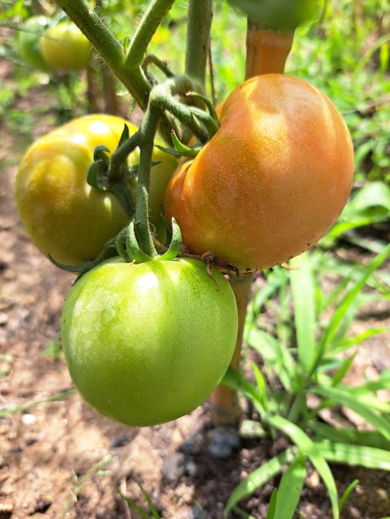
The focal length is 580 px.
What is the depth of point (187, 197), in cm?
22.0
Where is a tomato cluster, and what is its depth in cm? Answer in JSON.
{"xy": [213, 209], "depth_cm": 21.3}
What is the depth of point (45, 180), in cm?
24.4
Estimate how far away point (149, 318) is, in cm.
20.8
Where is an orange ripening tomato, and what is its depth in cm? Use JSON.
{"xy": [264, 175], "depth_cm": 20.2}
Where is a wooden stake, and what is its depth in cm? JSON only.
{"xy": [256, 63], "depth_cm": 25.8}
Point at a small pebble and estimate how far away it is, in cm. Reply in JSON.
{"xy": [223, 442], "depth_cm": 37.8}
